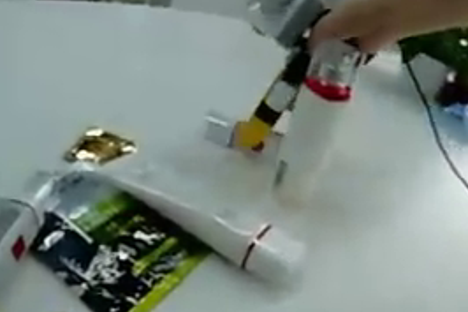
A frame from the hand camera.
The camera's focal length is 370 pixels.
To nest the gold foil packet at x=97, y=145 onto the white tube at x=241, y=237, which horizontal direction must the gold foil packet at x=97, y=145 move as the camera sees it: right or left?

Right.

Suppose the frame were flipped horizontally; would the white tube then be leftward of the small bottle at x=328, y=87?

No.

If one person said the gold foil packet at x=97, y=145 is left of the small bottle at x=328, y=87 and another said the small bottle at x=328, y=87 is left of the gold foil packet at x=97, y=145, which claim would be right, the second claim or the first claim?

The first claim.

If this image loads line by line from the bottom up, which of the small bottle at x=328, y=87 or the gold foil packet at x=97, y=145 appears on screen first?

The gold foil packet.

